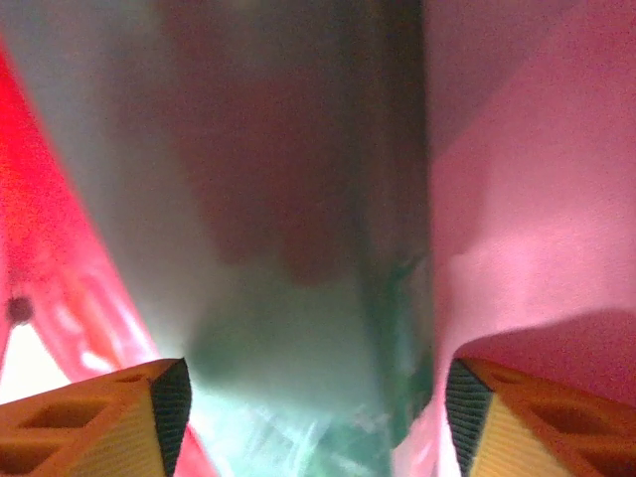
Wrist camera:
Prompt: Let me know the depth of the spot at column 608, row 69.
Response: 56 mm

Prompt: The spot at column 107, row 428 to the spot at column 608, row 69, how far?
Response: 94 mm

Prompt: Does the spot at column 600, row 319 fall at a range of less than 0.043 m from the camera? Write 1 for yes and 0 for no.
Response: 0

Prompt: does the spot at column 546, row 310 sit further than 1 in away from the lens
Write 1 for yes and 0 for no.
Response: 1

